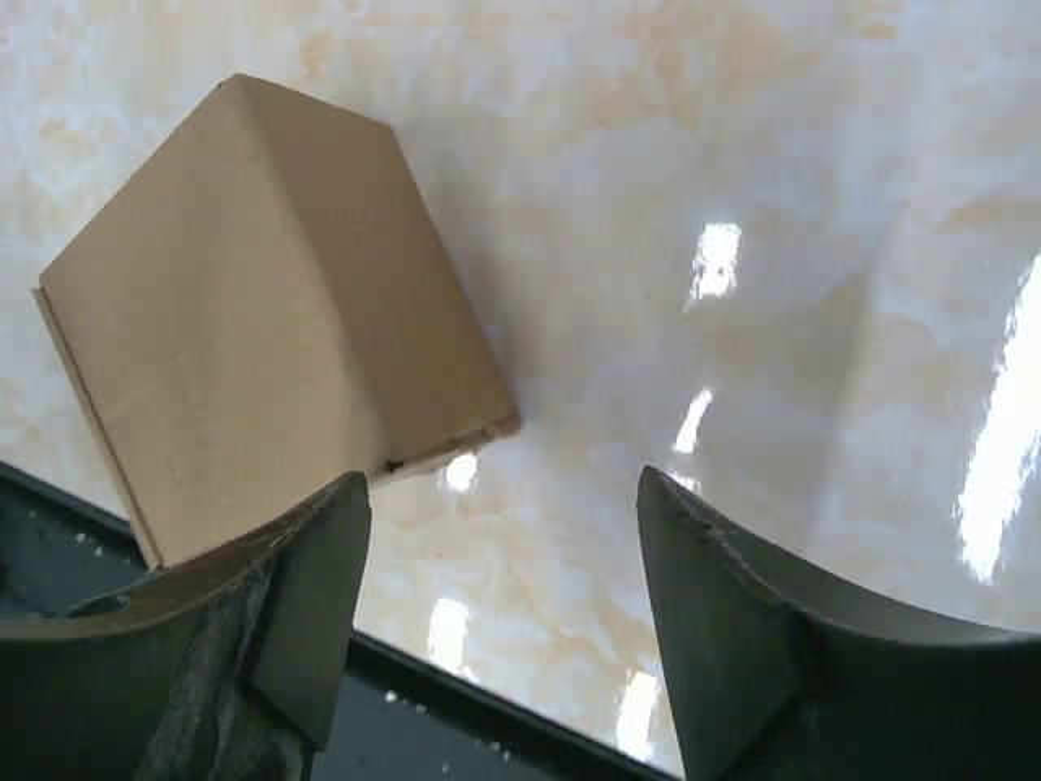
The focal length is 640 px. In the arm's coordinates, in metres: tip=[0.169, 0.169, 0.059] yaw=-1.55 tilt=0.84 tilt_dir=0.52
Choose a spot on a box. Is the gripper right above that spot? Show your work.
Box: pixel (262, 321)
Where the gripper would land: (583, 439)
Gap right in the image ~ -0.062 m
Gap up in the image ~ 0.035 m
Image right, in the arm's axes = (cos(yaw), sin(yaw)) = (cos(-1.55), sin(-1.55)) = (0.021, -1.000)
Image up, in the arm's axes = (-sin(yaw), cos(yaw)) = (1.000, 0.021)
Move = gap right * image right + gap up * image up = -0.062 * (0.021, -1.000) + 0.035 * (1.000, 0.021) = (0.034, 0.063) m
Target = tip + move = (0.169, 0.169) + (0.034, 0.063) = (0.203, 0.232) m
Length of the move = sqrt(0.034**2 + 0.063**2) = 0.072 m
Lined up (within 0.02 m)? 0.072 >= 0.02, so no
